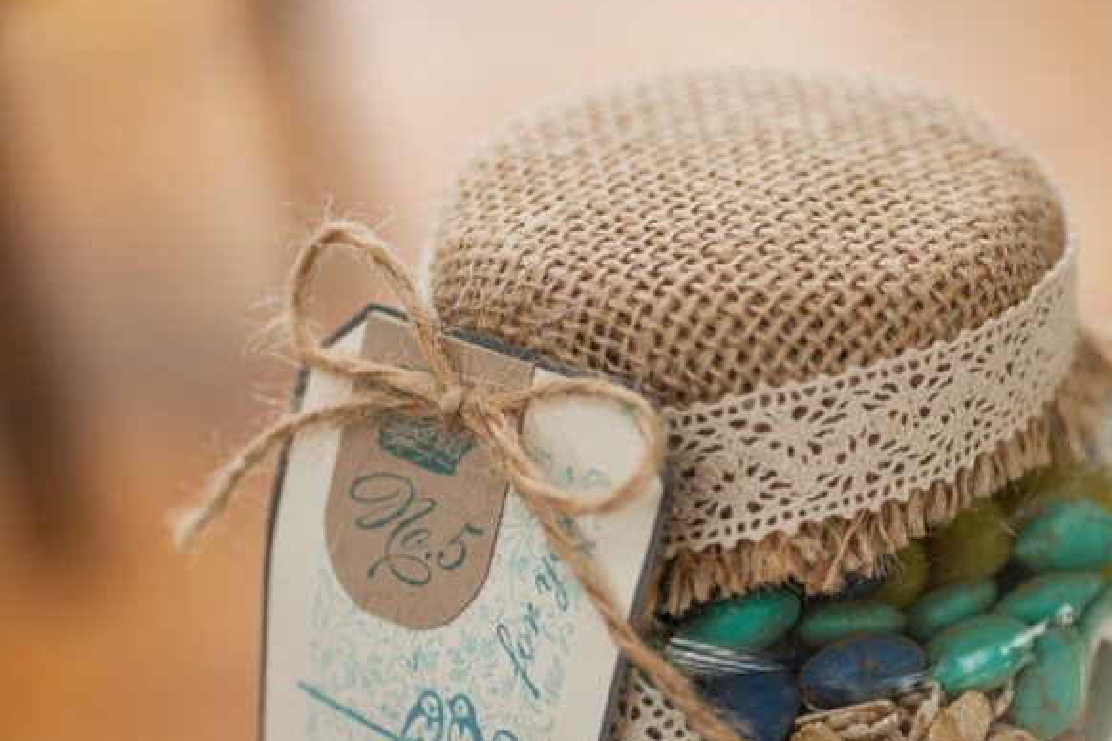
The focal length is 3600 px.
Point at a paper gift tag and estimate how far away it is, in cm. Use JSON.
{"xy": [451, 665], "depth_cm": 41.7}
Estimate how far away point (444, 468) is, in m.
0.418
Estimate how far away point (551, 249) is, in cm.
41.2
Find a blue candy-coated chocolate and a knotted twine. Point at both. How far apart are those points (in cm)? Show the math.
Blue candy-coated chocolate: pixel (860, 671), depth ≈ 40.7 cm
Knotted twine: pixel (518, 472), depth ≈ 40.1 cm
Gap in the image plane ≈ 4.4 cm
Depth gap = 40.7 - 40.1 = 0.6 cm
Total distance = sqrt(gap in the image plane^2 + depth gap^2) = sqrt(4.4^2 + 0.6^2) = 4.4 cm
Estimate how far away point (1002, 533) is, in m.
0.420
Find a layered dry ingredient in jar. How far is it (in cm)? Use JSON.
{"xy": [860, 690], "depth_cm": 40.7}
